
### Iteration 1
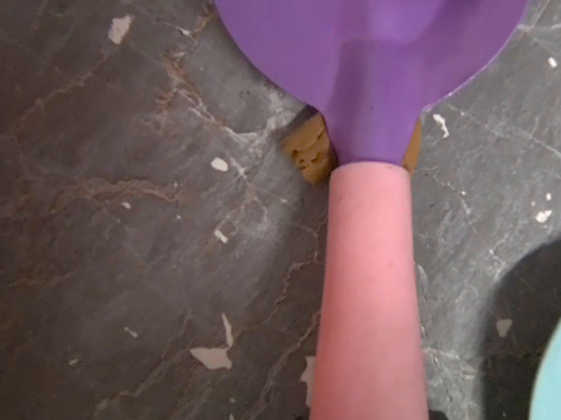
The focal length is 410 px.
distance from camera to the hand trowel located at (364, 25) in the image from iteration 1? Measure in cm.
8.5 cm.

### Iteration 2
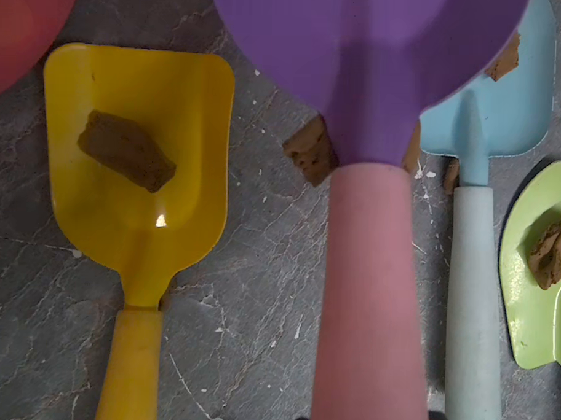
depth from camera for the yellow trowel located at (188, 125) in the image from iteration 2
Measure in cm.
18.9 cm.
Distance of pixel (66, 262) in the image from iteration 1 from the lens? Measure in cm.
10.5 cm.
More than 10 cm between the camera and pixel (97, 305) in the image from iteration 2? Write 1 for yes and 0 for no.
1
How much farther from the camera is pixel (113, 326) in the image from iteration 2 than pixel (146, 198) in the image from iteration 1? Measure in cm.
10.0 cm.
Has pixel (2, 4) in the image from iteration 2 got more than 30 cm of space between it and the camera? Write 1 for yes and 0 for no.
0
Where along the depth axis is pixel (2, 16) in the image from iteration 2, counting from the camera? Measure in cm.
17.2 cm.
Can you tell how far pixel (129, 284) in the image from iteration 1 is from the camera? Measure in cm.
10.3 cm.
